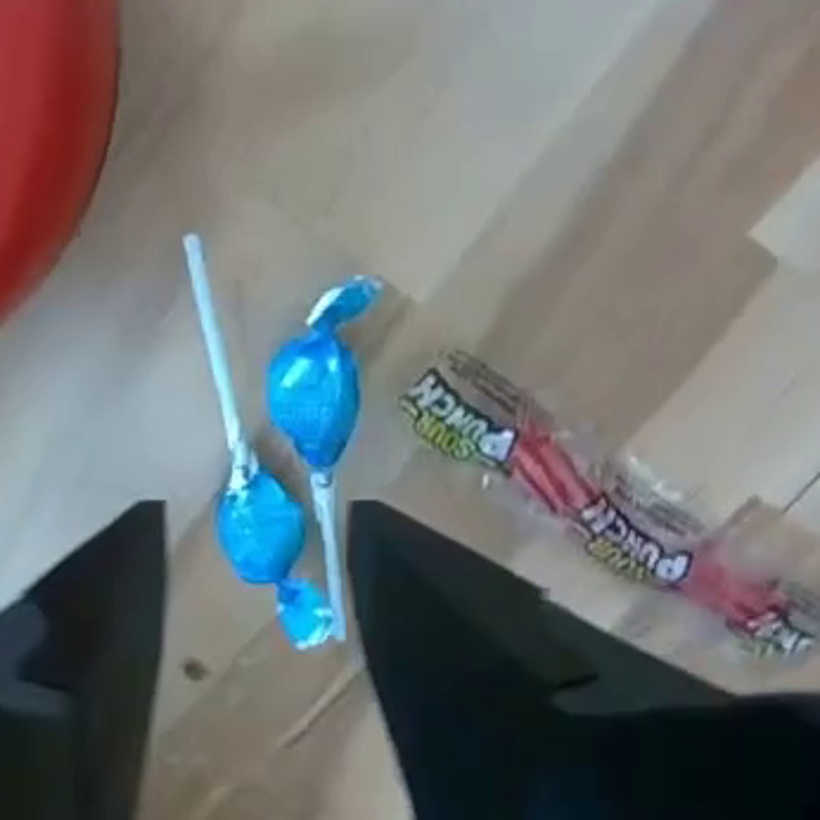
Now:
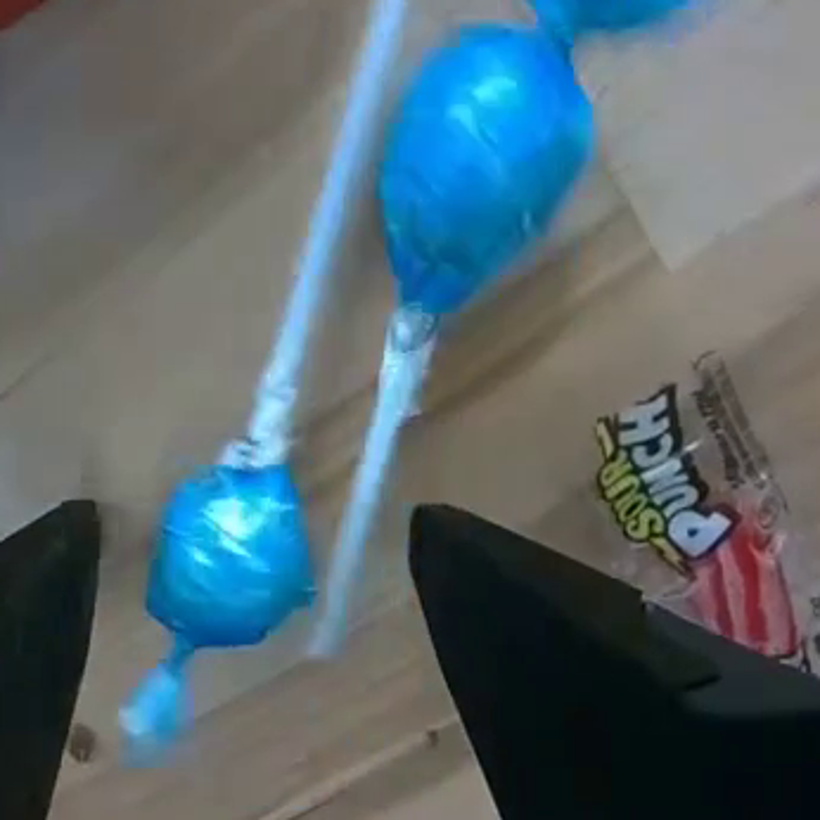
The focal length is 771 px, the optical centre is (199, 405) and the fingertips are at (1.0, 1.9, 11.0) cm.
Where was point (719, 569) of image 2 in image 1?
[521, 464]
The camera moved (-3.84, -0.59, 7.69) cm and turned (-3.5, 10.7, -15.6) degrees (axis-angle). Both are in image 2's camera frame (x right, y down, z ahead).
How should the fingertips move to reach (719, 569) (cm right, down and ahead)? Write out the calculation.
Same point in image 1: (521, 464)
Lens distortion: small
Without the rotation = (521, 464) rotated by (3.5, -10.7, 15.6) degrees = (343, 476)
Parallax in x = 343 - 719 = -376 px
Pixels from centre = 343 - 199 = 144 px
Depth = (focal length × move right - pixels from centre × move ahead) / parallax = (771 × (-3.84) - 144 × 7.69) / (-376) = (-2960.64 - 1107.36) / (-376) = -4068 / (-376) = 10.8 cm
Right of the camera = (x - centre x) × depth / focal length = (719 - 199) × 10.8 / 771 = 7.3 cm
Down from the camera = (y - centre y) × depth / focal length = (569 - 405) × 10.8 / 771 = 2.3 cm
From the fingertips = (right, down, depth) - fingertips = (7.3, 2.3, 10.8) - (1.0, 1.9, 11.0) = (6.3, 0.4, -0.2) cm
If I closed now, would that point be between the fingertips? no
